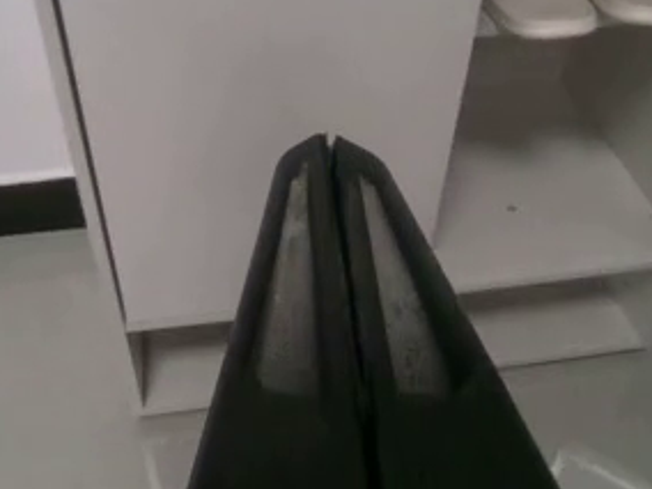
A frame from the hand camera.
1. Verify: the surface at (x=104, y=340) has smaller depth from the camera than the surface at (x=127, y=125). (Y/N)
N
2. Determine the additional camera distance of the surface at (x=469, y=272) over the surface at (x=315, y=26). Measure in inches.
~10.2 inches
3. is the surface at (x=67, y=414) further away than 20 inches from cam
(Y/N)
Y
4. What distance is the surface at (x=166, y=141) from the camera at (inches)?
~19.4 inches
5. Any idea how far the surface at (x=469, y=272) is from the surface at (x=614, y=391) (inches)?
~9.4 inches
